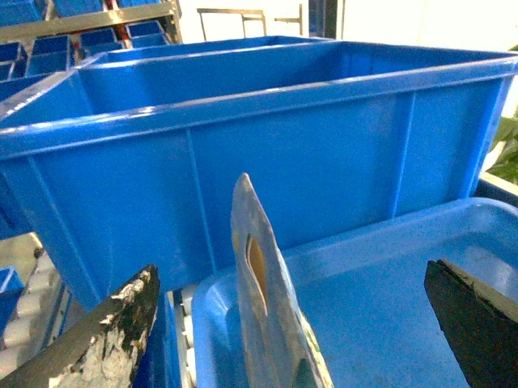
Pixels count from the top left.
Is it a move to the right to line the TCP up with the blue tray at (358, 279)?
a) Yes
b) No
a
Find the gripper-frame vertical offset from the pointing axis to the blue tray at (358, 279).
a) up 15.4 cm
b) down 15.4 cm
b
